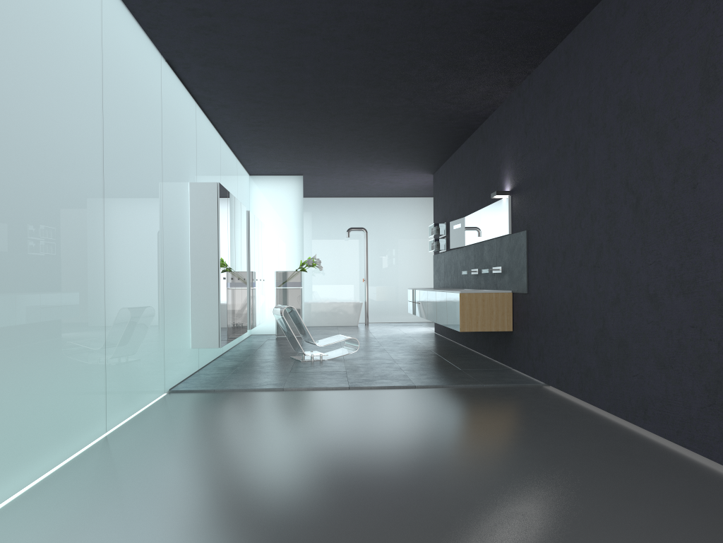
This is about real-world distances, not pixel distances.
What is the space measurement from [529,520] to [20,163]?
354 centimetres

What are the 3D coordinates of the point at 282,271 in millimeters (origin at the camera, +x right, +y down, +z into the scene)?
(-1786, -299, 14072)

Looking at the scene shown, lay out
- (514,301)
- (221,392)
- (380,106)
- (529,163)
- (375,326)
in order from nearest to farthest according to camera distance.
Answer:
(221,392) → (529,163) → (514,301) → (380,106) → (375,326)

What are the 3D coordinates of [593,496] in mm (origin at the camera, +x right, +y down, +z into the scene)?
(1323, 1205, 3571)

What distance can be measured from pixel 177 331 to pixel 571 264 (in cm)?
464

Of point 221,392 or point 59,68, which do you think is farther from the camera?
point 221,392

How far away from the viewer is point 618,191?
17.9ft

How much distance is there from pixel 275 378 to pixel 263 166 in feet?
22.9

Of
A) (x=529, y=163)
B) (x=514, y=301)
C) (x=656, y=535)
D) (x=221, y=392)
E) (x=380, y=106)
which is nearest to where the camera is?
(x=656, y=535)

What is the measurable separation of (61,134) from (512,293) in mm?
6062

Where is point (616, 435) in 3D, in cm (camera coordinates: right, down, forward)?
(203, 119, 499)

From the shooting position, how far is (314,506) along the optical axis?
3454 mm

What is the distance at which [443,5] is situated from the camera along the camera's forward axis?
5.83m

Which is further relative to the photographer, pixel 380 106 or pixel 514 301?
pixel 380 106

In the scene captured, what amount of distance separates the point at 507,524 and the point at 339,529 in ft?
2.79

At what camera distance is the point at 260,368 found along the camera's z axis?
8940 mm

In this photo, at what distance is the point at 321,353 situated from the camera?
10.1 m

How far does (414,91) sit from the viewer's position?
333 inches

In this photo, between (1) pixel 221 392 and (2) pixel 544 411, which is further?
(1) pixel 221 392

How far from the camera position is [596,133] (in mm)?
5892

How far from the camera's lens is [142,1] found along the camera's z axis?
224 inches

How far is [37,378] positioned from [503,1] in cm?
497

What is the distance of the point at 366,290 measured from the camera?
59.2 feet
